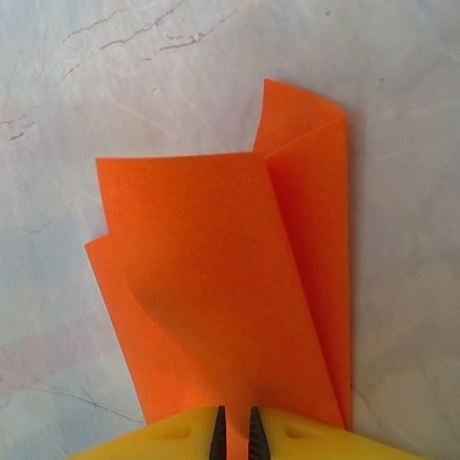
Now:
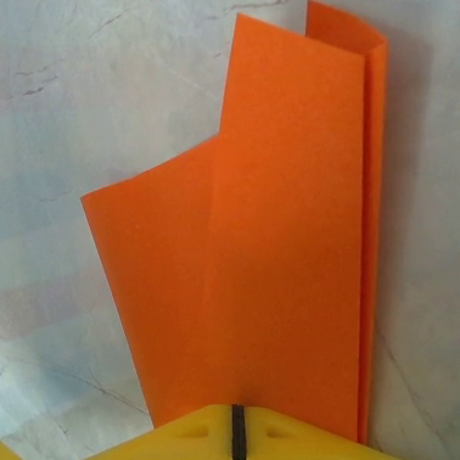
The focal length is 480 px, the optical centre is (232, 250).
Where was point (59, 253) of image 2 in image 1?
[47, 279]
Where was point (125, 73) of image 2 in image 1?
[87, 112]
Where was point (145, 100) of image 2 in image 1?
[104, 133]
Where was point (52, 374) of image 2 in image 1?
[51, 396]
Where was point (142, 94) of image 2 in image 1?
[101, 128]
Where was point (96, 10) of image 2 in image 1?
[60, 62]
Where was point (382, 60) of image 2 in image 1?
moved
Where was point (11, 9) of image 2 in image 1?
out of view
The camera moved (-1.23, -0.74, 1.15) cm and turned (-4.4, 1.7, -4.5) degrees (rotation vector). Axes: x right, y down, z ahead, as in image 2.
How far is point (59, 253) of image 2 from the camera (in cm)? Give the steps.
Same point in image 1: (47, 279)
Lens distortion: small
Without the rotation = (47, 279) rotated by (4.4, -1.7, 4.5) degrees = (30, 227)
Parallax in x = 30 - 59 = -29 px
Pixels from centre = 30 - 232 = -202 px
Depth = (focal length × move right - pixels from centre × move ahead) / parallax = (480 × (-1.23) - (-202) × 1.15) / (-29) = (-590.4 - (-232.3)) / (-29) = -358.1 / (-29) = 12.3 cm
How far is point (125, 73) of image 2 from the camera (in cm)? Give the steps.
Same point in image 1: (87, 112)
Lens distortion: small
Without the rotation = (87, 112) rotated by (4.4, -1.7, 4.5) degrees = (80, 58)
Parallax in x = 80 - 125 = -45 px
Pixels from centre = 80 - 232 = -152 px
Depth = (focal length × move right - pixels from centre × move ahead) / parallax = (480 × (-1.23) - (-152) × 1.15) / (-45) = (-590.4 - (-174.8)) / (-45) = -415.6 / (-45) = 9.2 cm
